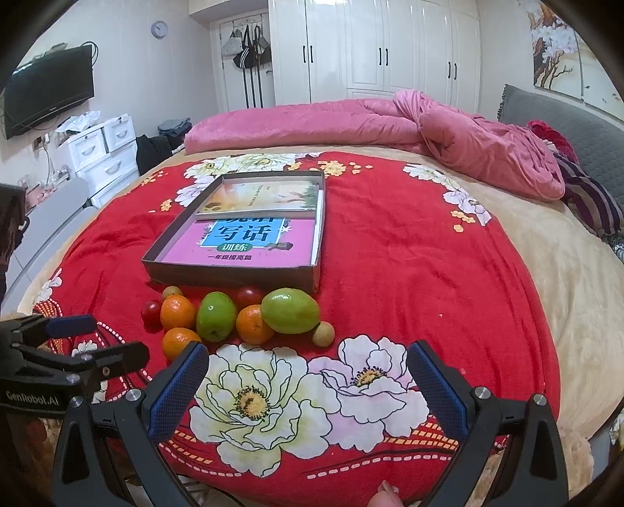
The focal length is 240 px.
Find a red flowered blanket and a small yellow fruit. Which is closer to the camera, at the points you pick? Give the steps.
Red flowered blanket: pixel (289, 421), depth ~ 16.1 cm
Small yellow fruit: pixel (323, 335), depth ~ 20.3 cm
Compare the depths: 16.1 < 20.3
Answer: red flowered blanket
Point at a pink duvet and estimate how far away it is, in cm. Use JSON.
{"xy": [497, 153], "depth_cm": 46.2}
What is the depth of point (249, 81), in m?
2.452
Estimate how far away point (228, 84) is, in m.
2.463
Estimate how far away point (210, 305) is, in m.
0.214
